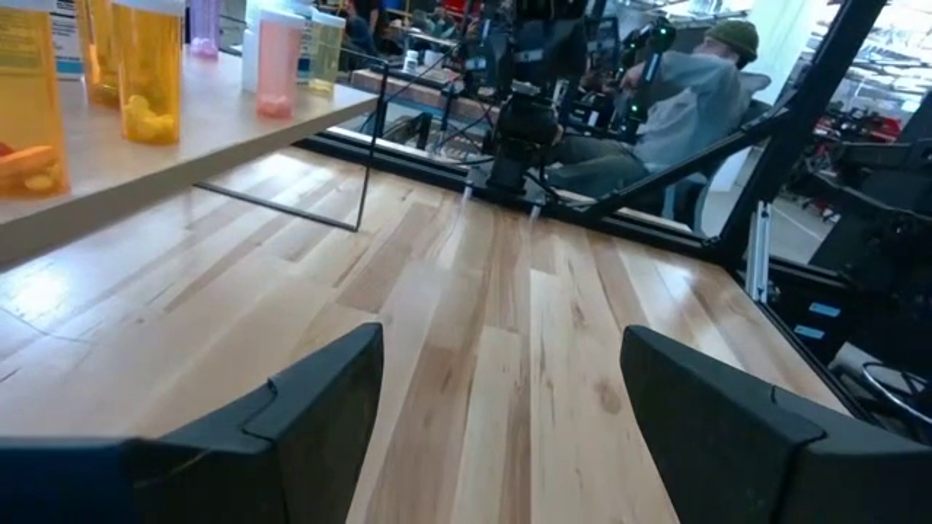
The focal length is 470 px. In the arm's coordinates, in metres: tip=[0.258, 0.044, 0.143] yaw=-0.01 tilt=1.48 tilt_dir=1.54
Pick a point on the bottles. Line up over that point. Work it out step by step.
Bottles: at (147, 73)
Spot straight below the gripper: below the picture
Offset right in the picture: about -0.159 m
Offset up in the picture: about 0.128 m
Picture right, in the arm's axes = (cos(yaw), sin(yaw)) = (cos(-0.01), sin(-0.01)) = (1.000, -0.010)
Picture up, in the arm's axes = (-sin(yaw), cos(yaw)) = (0.010, 1.000)
Move = offset right * picture right + offset up * picture up = -0.159 * (1.000, -0.010) + 0.128 * (0.010, 1.000) = (-0.158, 0.130) m
Goal = tip + move = (0.258, 0.044) + (-0.158, 0.130) = (0.100, 0.174) m
Length of the move = sqrt((-0.158)^2 + 0.130^2) = 0.205 m
Lined up to begin with (within 0.02 m)? 0.205 >= 0.02, so no
